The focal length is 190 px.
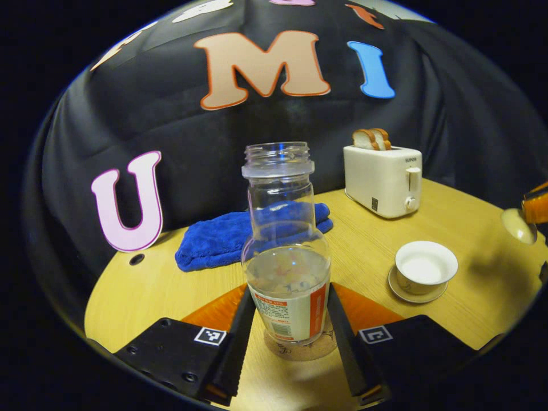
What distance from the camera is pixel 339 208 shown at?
44.5 cm

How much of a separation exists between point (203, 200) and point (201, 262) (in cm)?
23.7

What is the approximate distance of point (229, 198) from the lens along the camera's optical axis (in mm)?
510

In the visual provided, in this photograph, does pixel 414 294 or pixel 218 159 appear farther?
pixel 218 159

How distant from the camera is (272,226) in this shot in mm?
92

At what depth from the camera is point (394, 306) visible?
0.515 feet

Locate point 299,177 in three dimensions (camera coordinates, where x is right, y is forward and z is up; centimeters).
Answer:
(1.2, 8.6, 1.5)

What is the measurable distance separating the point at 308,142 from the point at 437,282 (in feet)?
1.55

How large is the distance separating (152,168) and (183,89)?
246 mm

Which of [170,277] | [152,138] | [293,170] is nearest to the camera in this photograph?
[293,170]

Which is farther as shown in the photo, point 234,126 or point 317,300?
point 234,126

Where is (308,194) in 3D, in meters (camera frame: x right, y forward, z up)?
(0.018, 0.093, 0.007)

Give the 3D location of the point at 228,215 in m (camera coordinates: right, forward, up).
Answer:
(-0.122, 0.477, -0.030)

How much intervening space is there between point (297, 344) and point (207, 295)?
181 mm

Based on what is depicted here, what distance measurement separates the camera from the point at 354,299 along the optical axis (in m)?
0.10

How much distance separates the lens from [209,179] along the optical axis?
0.47m

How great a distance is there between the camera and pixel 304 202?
0.09 meters

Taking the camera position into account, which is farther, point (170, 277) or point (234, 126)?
point (234, 126)

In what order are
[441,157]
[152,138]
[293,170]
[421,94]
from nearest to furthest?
[293,170] < [152,138] < [421,94] < [441,157]

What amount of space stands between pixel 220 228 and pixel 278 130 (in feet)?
1.04

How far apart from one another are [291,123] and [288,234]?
44.6 cm

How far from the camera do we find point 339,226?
0.37 m

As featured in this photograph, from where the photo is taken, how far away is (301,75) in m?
0.37
